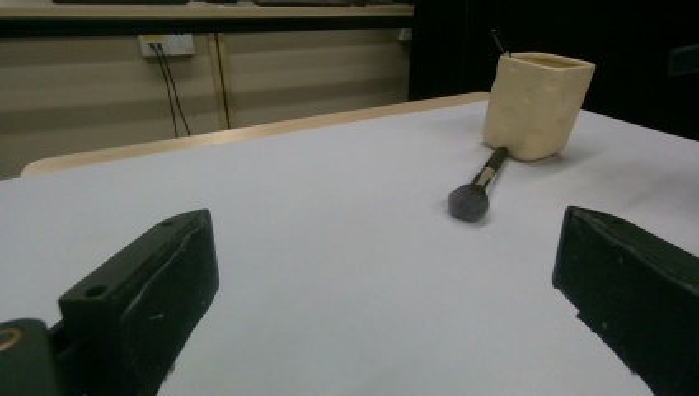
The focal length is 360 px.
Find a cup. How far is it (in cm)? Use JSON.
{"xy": [543, 80], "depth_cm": 37.1}
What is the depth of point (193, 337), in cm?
20.3
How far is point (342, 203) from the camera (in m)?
0.329
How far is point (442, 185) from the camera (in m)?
0.367
